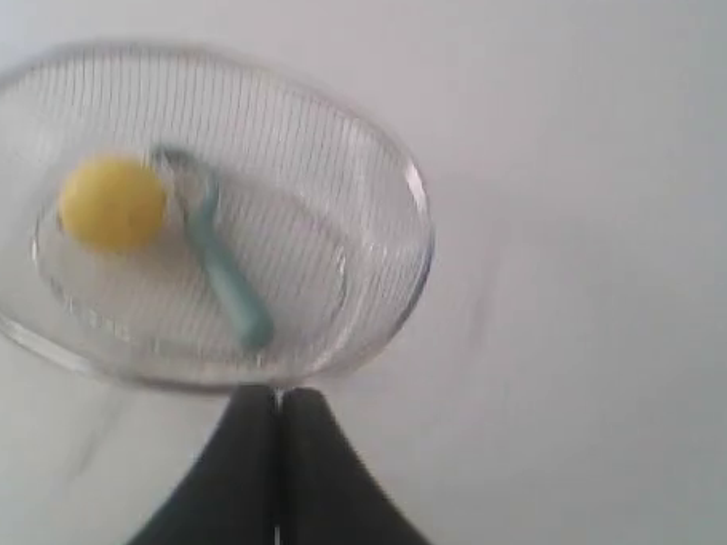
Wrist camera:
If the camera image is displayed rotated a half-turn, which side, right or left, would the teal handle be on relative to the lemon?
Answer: left
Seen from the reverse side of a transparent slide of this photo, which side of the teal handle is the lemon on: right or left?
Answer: right
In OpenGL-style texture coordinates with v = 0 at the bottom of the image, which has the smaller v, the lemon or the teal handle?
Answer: the teal handle
